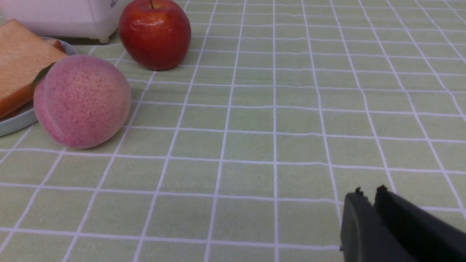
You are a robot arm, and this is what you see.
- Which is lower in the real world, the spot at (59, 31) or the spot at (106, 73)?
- The spot at (59, 31) is lower.
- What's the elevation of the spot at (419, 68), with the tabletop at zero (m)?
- Its height is 0.000 metres.
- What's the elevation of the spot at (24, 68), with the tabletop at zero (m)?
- Its height is 0.039 metres.
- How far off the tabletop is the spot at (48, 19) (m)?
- It's 0.046 metres up.
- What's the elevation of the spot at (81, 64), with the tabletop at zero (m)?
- It's 0.074 metres up.
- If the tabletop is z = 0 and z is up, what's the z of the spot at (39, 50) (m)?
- Its height is 0.043 metres.
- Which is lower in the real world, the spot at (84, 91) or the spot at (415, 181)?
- The spot at (415, 181) is lower.
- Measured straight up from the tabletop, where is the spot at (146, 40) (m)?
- Its height is 0.048 metres.
